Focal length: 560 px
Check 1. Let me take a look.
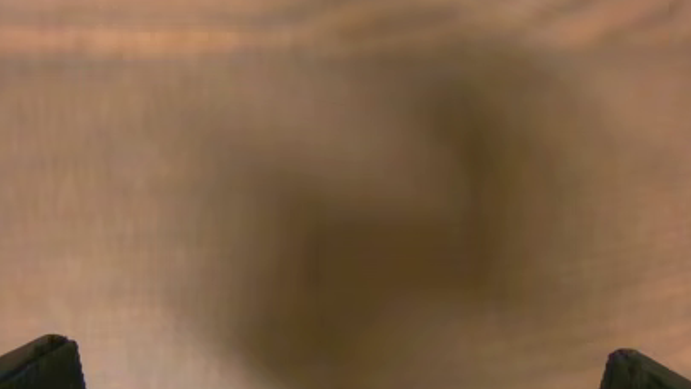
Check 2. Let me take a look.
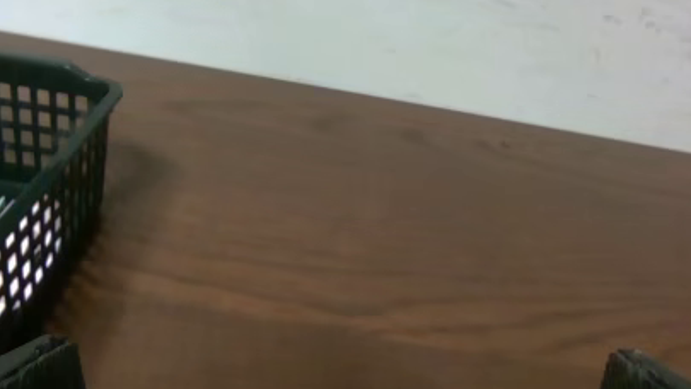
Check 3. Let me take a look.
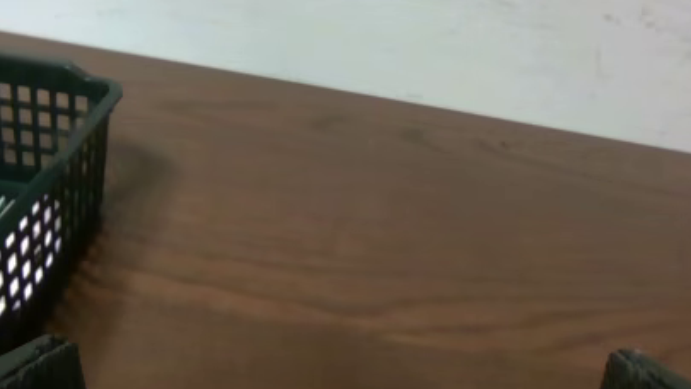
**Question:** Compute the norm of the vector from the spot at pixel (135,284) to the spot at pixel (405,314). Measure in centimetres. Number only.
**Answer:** 16.3

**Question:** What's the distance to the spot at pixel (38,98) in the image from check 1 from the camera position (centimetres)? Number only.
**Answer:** 23.8

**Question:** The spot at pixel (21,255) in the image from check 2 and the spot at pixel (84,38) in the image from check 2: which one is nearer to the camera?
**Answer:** spot at pixel (21,255) in the image from check 2

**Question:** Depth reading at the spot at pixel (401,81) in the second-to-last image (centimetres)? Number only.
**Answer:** 60.7

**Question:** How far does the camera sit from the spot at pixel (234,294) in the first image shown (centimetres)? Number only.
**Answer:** 21.4

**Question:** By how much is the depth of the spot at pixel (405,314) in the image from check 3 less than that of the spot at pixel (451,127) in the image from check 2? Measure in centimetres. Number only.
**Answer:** 24.1

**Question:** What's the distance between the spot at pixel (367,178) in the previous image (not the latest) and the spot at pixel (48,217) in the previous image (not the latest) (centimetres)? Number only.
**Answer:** 25.7

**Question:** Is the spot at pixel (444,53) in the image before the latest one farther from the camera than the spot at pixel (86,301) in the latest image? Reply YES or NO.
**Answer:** YES.

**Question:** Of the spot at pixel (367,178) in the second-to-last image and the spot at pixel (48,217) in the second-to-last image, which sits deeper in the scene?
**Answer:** spot at pixel (367,178) in the second-to-last image

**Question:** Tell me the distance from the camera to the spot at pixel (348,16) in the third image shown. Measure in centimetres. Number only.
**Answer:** 57.1

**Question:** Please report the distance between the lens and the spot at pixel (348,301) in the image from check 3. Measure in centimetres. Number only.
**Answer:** 34.5

